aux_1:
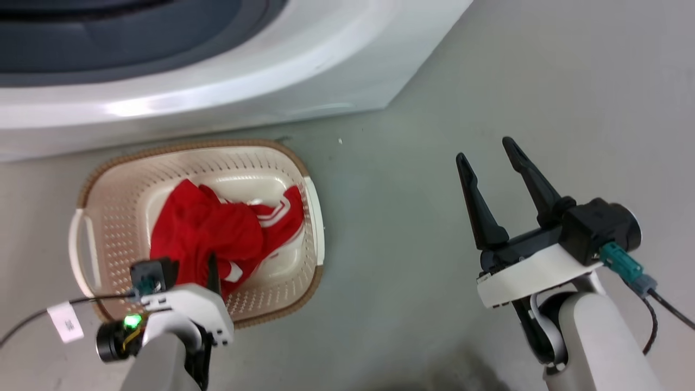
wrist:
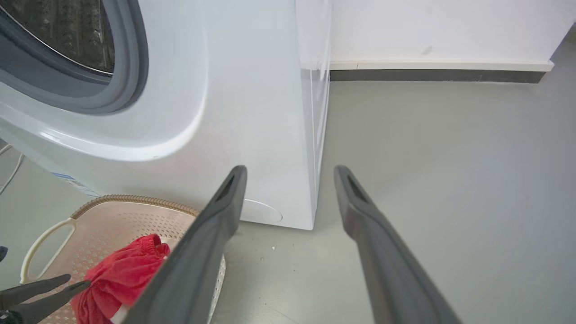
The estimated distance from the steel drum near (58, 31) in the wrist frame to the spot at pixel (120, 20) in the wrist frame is 440 mm.
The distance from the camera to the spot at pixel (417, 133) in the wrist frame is 610 mm.
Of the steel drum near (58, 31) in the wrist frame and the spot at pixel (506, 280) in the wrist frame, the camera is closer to the spot at pixel (506, 280) in the wrist frame.
